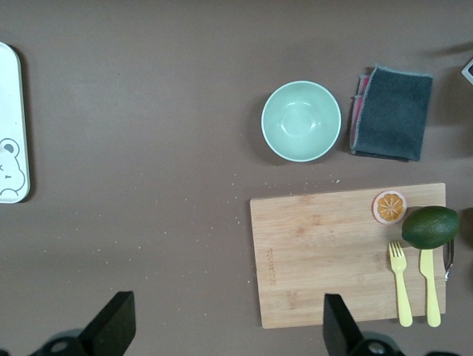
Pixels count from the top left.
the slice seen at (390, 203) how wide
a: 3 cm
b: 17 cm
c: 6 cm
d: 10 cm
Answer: c
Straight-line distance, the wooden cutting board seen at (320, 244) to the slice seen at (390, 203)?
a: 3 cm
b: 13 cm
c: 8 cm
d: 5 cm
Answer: b
